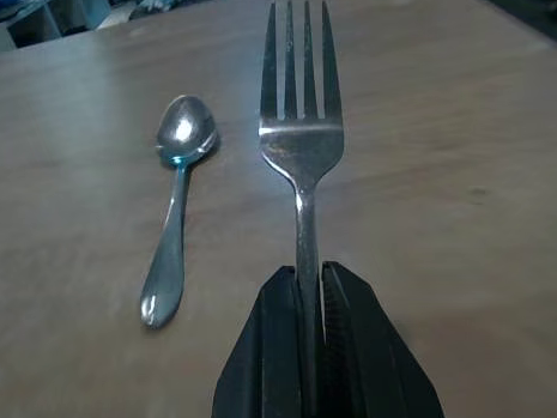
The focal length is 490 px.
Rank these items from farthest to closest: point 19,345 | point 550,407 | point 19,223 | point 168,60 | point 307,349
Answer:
point 168,60
point 19,223
point 19,345
point 550,407
point 307,349

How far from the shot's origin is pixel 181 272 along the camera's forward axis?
0.598 ft

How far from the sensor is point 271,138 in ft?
0.457

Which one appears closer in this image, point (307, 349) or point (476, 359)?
point (307, 349)

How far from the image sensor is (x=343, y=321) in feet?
0.276

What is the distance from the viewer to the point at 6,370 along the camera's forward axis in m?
0.161

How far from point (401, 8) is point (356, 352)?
0.382m

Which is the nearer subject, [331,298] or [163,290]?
[331,298]

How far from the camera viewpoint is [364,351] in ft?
0.251

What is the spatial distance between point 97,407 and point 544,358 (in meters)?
0.124

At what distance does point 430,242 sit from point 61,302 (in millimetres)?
138

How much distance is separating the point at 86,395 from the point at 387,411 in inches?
4.35

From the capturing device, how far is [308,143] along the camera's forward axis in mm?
136

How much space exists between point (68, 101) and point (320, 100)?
29.5cm

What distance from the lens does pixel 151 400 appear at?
0.458 ft

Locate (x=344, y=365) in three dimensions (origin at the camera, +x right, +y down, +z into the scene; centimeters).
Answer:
(1.0, 2.4, 7.6)

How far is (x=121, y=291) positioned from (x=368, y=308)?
123mm

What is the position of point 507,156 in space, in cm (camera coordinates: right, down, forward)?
(9.3, -2.1, 20.5)

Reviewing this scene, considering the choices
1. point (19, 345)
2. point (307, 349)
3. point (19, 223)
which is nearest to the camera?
point (307, 349)

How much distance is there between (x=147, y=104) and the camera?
34.2 cm

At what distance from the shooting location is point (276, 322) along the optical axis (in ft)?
0.273

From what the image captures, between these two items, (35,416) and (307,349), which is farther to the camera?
(35,416)

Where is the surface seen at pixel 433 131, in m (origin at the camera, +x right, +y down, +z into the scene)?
(0.072, -0.036, 0.233)
